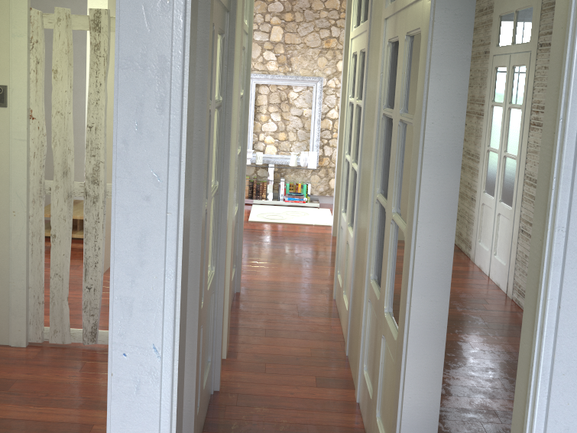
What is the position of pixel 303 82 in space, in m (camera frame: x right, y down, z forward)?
(0.22, -1.88, 9.41)

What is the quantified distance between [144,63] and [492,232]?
5.72m

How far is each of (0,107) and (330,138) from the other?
6.11m

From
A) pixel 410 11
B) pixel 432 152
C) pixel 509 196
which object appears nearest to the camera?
pixel 432 152

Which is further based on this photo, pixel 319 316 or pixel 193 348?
pixel 319 316

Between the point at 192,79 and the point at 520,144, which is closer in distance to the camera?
the point at 192,79

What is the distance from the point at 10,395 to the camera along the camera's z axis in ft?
12.0

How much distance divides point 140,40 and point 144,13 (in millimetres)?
47

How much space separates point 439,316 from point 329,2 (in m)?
7.47

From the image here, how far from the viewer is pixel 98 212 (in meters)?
4.15

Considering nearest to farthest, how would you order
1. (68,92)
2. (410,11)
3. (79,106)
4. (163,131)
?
(163,131) < (410,11) < (68,92) < (79,106)

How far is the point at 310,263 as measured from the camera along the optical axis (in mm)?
6610

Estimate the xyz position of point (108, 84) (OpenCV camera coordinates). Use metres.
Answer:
(-1.52, -1.11, 5.59)

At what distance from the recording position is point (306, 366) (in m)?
4.27

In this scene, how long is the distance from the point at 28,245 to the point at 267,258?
9.46 ft

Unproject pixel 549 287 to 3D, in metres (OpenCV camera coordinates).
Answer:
(0.48, 0.13, 1.27)

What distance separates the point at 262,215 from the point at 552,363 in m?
7.46

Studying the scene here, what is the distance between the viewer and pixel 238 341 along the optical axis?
459 cm

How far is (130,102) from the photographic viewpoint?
3.88ft

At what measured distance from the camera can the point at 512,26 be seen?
6.11 metres

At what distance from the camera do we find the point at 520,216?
18.9 feet

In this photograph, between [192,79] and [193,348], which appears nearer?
[192,79]

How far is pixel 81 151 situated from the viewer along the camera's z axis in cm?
759
